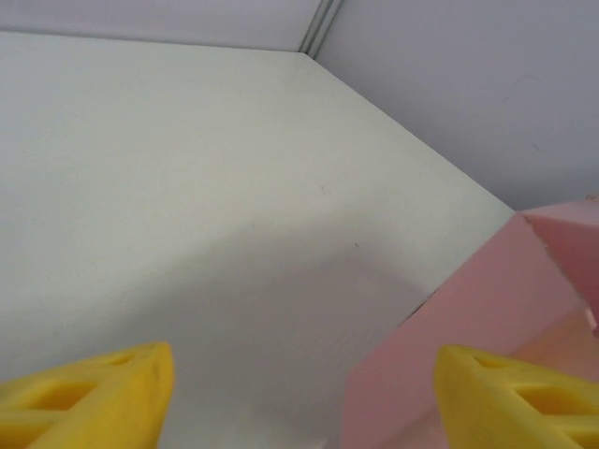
**Question:** Estimate the camera's range to the spot at 438,20. Answer in a sentence.
**Answer:** Along the camera's viewing axis, the spot at 438,20 is 57.9 centimeters out.

**Question:** Compute the depth of the spot at 461,412 in camera coordinates. Answer in a sentence.
**Answer:** The spot at 461,412 has a depth from the camera of 7.7 centimeters.

**Question:** How much distance lies between the spot at 438,20 and the spot at 17,385, point to point? Answer in a sentence.
**Answer:** distance from the spot at 438,20 to the spot at 17,385 is roughly 68.2 centimeters

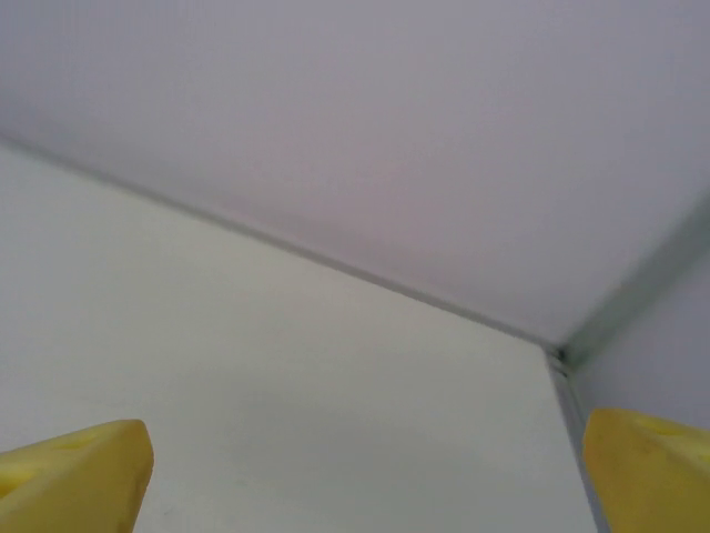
**Question:** Estimate the camera's range to the spot at 604,283. Answer in a sentence.
**Answer:** Along the camera's viewing axis, the spot at 604,283 is 56.8 centimeters out.

**Question:** Compute the depth of the spot at 264,424 in camera coordinates. Answer in a sentence.
**Answer:** The spot at 264,424 has a depth from the camera of 37.1 centimeters.

**Question:** How much distance lies between the spot at 604,283 and the spot at 264,424, point to point? Answer in a sentence.
**Answer:** distance from the spot at 604,283 to the spot at 264,424 is roughly 46.4 centimeters

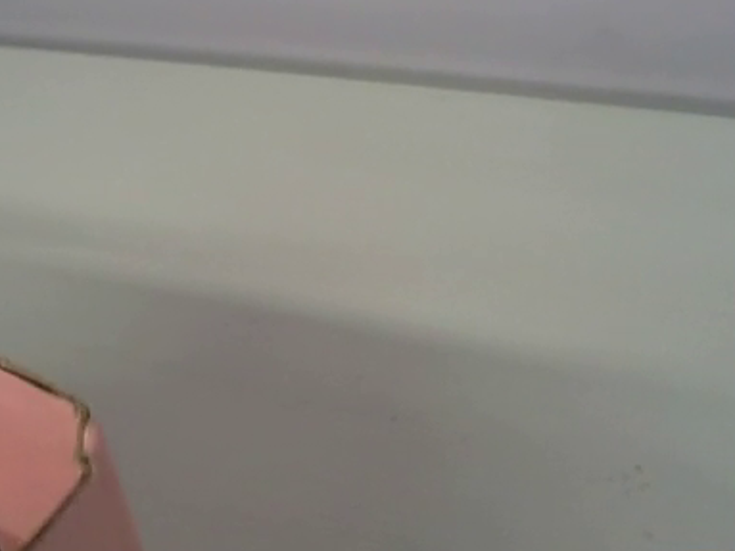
**Question:** Estimate the camera's range to the spot at 415,482. Answer in a sentence.
**Answer:** Along the camera's viewing axis, the spot at 415,482 is 33.9 centimeters out.

**Question:** Compute the depth of the spot at 647,336 in camera coordinates. Answer in a sentence.
**Answer:** The spot at 647,336 has a depth from the camera of 39.2 centimeters.

**Question:** How much distance lies between the spot at 647,336 and the spot at 164,35, point to point? Answer in a sentence.
**Answer:** distance from the spot at 647,336 to the spot at 164,35 is roughly 42.1 centimeters

